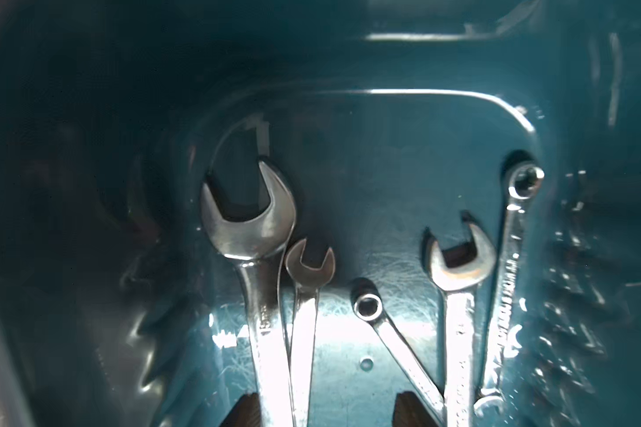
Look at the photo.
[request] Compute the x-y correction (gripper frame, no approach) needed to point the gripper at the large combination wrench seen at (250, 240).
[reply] left 29mm and up 38mm
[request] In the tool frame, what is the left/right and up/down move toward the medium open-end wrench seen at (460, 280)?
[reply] right 54mm and up 20mm
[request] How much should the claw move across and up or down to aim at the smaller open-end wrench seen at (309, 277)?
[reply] left 7mm and up 23mm
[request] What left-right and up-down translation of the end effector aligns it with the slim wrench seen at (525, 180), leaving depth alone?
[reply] right 75mm and up 56mm
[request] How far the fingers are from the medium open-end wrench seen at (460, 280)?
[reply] ~68mm
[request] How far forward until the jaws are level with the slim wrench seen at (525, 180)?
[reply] ~47mm
